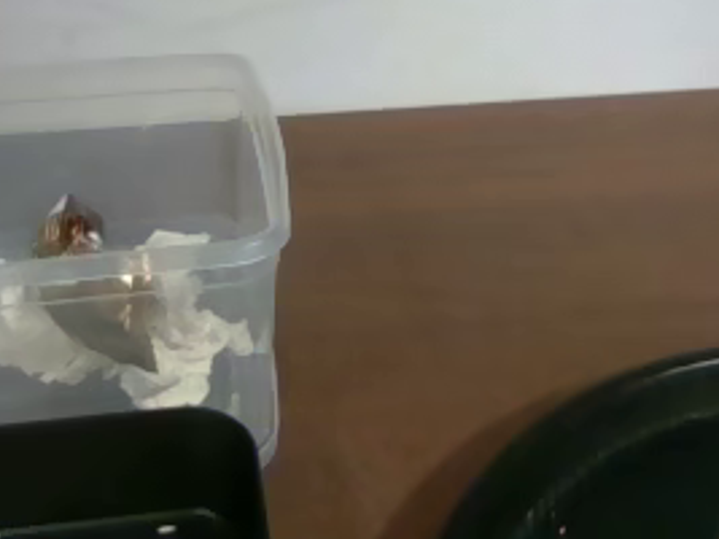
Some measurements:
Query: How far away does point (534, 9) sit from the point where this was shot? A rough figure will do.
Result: 62 cm.
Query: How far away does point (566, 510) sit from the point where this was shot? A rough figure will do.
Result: 32 cm.
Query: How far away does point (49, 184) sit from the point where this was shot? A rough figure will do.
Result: 45 cm.
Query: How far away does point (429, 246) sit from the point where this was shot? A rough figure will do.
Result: 48 cm.
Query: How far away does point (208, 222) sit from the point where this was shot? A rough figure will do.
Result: 47 cm.
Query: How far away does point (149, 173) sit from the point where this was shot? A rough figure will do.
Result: 46 cm.
